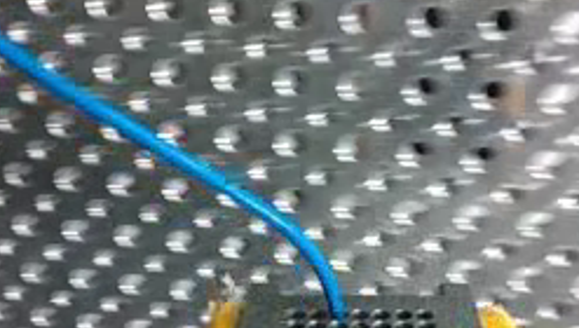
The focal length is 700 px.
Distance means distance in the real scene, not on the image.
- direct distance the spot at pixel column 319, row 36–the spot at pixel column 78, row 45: 3 inches.
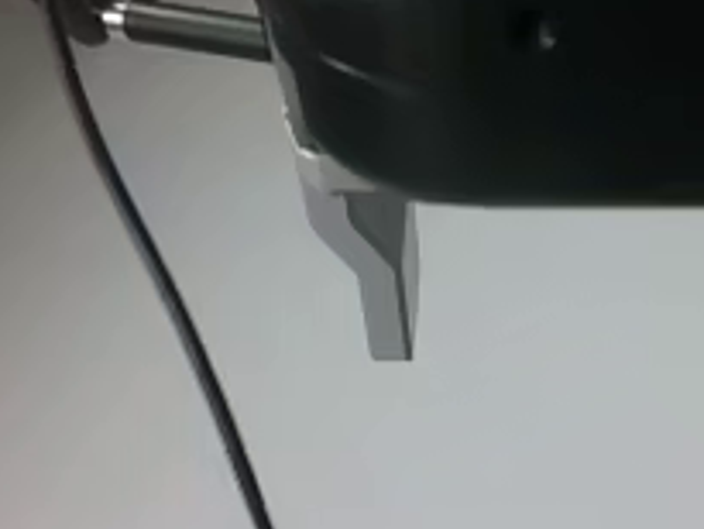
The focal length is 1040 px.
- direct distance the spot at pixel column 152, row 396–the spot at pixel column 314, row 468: 11 inches.
